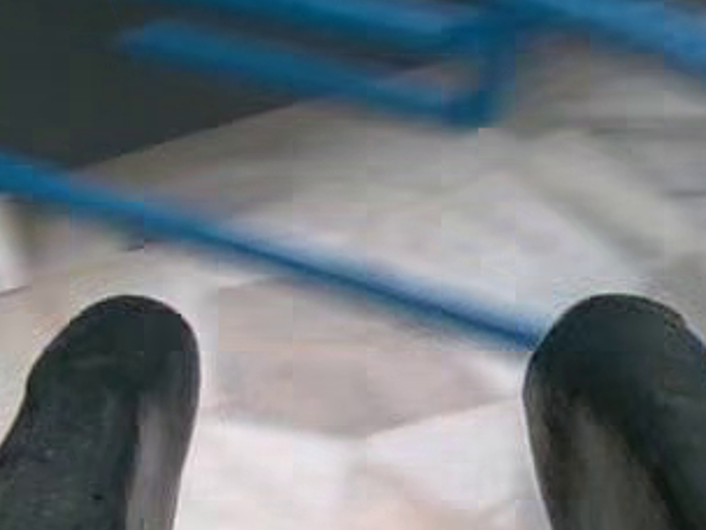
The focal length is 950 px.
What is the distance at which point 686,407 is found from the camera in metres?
0.08

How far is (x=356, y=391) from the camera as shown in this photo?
3.186ft

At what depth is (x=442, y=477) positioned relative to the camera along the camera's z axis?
90.8cm

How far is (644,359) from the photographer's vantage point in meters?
0.09

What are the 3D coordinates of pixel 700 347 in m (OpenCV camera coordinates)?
(0.033, 0.008, 0.091)

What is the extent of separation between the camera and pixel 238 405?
3.108 feet

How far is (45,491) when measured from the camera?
0.06m

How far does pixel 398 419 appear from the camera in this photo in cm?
94.5

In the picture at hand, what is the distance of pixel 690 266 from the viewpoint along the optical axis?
3.656 feet

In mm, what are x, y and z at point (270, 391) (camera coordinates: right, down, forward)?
(-86, 130, 958)

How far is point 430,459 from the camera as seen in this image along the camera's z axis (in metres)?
0.92
